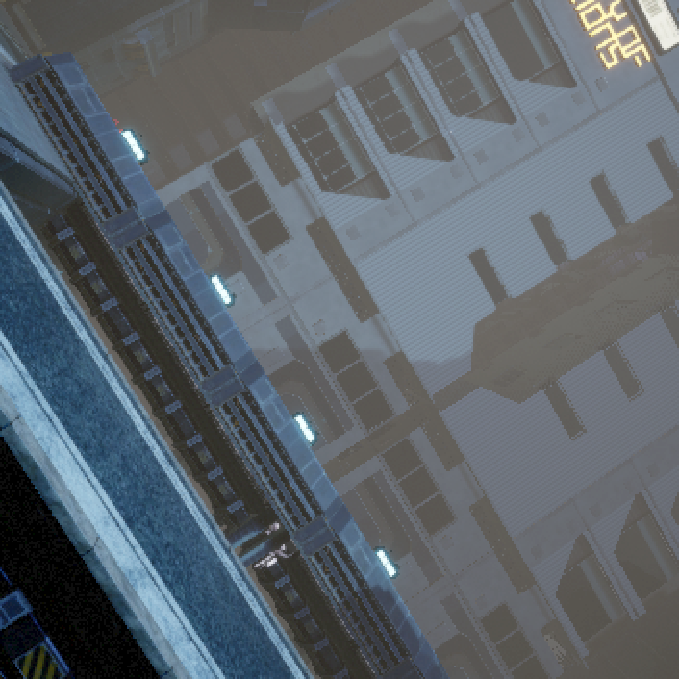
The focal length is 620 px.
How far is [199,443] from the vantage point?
20.9m

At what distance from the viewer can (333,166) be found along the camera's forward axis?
46.6 m

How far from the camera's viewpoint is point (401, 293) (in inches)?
1894

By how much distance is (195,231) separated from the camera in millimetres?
44285

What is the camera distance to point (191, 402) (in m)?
20.5

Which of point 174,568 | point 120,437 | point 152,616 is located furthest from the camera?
point 120,437

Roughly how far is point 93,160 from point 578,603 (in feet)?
172

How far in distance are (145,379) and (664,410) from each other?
47440 millimetres

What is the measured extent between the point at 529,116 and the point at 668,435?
28.8 meters

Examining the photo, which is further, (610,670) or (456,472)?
(610,670)

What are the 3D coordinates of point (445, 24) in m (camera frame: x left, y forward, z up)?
(-8.65, 49.86, 26.29)

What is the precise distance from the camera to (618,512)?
53.6m

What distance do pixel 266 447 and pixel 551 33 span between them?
4396cm

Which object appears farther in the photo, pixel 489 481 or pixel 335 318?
pixel 489 481

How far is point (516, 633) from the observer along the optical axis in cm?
5308

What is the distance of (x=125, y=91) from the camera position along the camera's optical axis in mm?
56177

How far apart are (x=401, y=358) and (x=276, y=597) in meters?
29.8

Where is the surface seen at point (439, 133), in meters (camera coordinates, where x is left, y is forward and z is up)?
(-7.73, 47.98, 16.34)

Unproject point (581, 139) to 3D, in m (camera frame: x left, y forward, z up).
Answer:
(-19.44, 50.09, 16.35)

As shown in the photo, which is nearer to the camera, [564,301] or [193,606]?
[193,606]

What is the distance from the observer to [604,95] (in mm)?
50155

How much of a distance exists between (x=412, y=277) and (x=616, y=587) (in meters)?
31.0

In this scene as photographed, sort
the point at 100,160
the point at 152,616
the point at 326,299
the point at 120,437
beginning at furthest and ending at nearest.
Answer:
the point at 326,299 > the point at 100,160 > the point at 120,437 > the point at 152,616
